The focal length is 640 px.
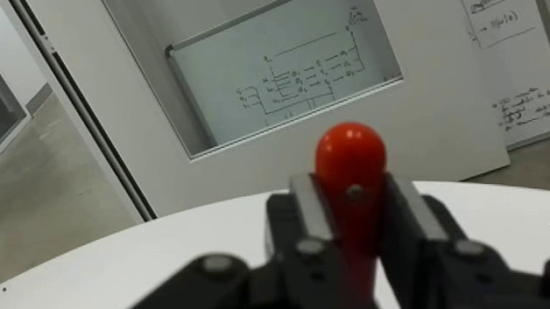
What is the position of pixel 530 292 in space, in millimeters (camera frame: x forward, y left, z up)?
(119, -46, -25)

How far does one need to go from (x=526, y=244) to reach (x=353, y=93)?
4.634ft

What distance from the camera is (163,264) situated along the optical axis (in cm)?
49.0

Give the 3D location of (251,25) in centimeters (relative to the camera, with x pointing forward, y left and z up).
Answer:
(169.6, 6.3, 34.1)

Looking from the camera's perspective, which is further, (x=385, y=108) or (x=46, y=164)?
(x=46, y=164)

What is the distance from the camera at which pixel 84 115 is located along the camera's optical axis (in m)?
1.758

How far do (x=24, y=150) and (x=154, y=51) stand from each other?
2152 millimetres

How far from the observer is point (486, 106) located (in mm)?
1634

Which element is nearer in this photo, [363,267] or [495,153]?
[363,267]

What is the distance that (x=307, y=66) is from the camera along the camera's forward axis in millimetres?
1726

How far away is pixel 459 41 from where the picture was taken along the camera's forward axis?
1.563 m

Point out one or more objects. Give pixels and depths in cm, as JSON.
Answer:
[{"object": "spoon", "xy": [352, 160], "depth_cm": 15.9}]

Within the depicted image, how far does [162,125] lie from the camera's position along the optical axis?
1.724 metres

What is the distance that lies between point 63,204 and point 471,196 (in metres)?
2.399

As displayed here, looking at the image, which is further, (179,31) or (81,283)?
(179,31)

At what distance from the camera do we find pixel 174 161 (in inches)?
69.65

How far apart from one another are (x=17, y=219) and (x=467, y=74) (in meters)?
1.959

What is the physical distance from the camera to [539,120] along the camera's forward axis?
5.746ft
